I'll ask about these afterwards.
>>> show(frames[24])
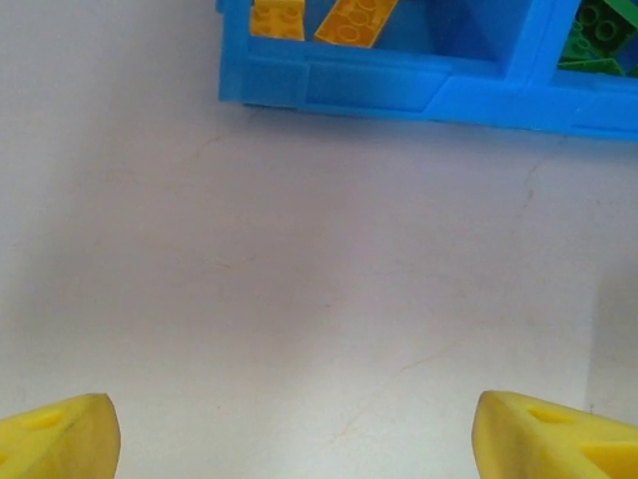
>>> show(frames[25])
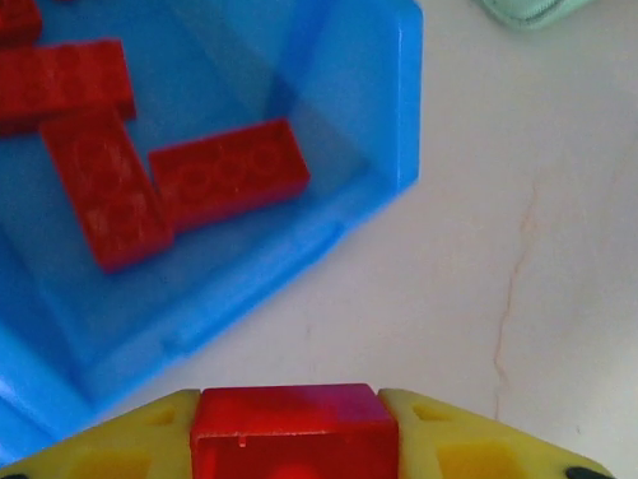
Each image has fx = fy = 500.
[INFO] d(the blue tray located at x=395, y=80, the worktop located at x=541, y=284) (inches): 6.1
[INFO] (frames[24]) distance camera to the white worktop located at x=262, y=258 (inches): 9.5
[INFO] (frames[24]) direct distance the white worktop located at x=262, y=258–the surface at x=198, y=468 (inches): 3.8
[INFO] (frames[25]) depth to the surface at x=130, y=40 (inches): 9.5
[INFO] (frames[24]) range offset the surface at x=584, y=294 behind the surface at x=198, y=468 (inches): 3.0
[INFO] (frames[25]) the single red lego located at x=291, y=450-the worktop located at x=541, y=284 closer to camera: single red lego
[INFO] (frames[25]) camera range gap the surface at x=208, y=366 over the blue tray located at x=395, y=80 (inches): 2.0
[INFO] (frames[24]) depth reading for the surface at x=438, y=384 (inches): 9.2
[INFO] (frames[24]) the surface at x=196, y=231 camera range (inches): 9.5
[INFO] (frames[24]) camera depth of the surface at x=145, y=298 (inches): 8.7
